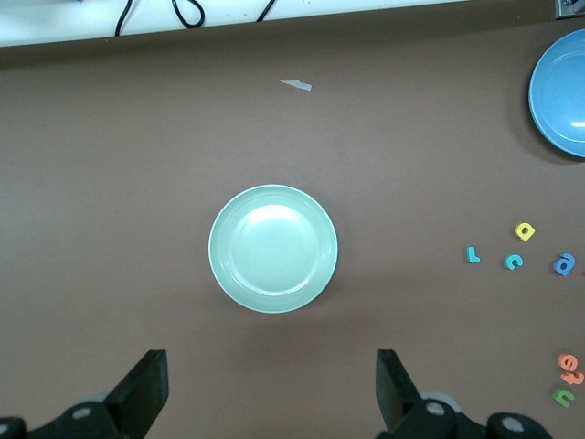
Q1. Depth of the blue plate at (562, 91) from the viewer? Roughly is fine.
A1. Roughly 55 centimetres

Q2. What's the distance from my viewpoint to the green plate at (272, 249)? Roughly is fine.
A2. Roughly 56 centimetres

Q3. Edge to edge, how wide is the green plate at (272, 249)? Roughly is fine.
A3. Roughly 20 centimetres

